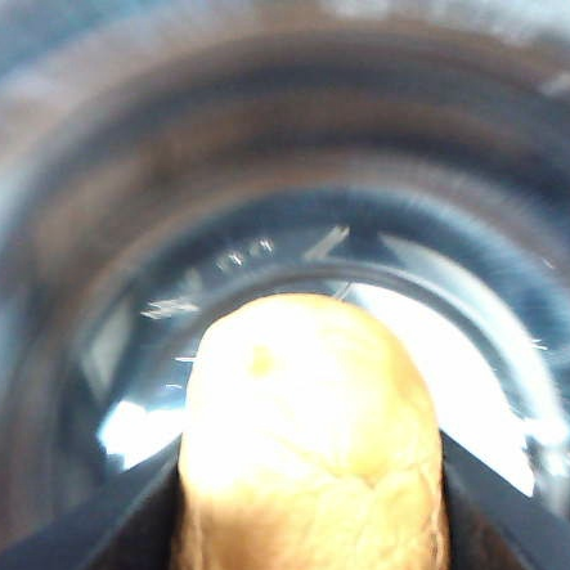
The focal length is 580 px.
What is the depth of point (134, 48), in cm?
12.6
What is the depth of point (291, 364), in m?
0.098
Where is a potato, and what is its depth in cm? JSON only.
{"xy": [313, 514], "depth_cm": 9.0}
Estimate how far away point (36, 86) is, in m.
0.125
